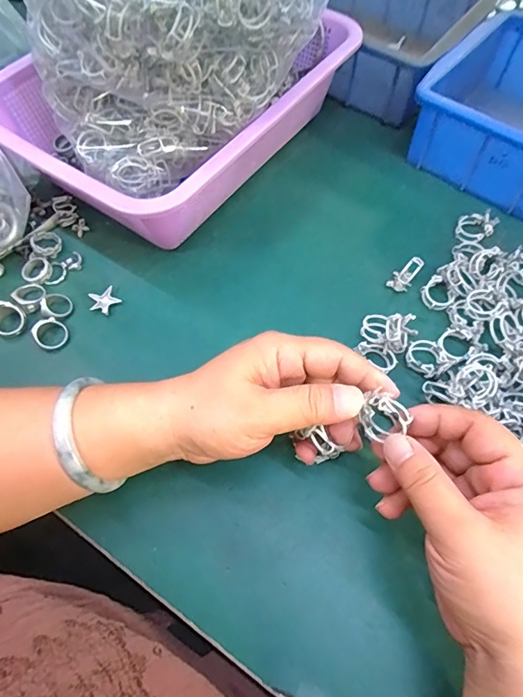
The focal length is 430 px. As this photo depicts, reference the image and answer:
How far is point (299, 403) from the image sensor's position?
0.212 m

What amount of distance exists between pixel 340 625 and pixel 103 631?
5.03 inches

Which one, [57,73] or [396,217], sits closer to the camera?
[57,73]

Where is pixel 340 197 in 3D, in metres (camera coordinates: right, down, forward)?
(0.074, -0.142, 0.404)

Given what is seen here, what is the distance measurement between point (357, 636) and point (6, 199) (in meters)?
0.394

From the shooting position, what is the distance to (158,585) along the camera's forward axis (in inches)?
9.99

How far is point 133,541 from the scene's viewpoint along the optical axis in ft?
0.866

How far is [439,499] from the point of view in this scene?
0.642ft

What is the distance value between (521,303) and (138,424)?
28.5 cm

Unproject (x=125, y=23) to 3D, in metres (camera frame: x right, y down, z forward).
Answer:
(-0.080, -0.192, 0.254)

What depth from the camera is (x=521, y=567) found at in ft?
0.566

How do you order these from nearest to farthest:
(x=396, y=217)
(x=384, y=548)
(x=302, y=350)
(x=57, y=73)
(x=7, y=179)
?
(x=302, y=350) < (x=384, y=548) < (x=57, y=73) < (x=7, y=179) < (x=396, y=217)

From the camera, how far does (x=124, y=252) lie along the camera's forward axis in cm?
37.3

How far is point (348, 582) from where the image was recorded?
0.255 metres

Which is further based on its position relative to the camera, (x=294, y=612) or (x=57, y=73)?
(x=57, y=73)

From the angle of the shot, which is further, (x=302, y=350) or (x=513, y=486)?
(x=302, y=350)

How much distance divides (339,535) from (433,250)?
0.806ft

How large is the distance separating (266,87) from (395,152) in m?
0.173

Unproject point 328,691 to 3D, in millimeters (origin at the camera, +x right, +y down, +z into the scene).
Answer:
(36, 183, 229)

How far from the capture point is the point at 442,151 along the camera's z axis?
0.391m

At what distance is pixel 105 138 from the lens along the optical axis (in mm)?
325

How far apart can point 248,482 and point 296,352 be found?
102 millimetres

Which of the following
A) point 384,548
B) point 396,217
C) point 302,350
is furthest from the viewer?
point 396,217
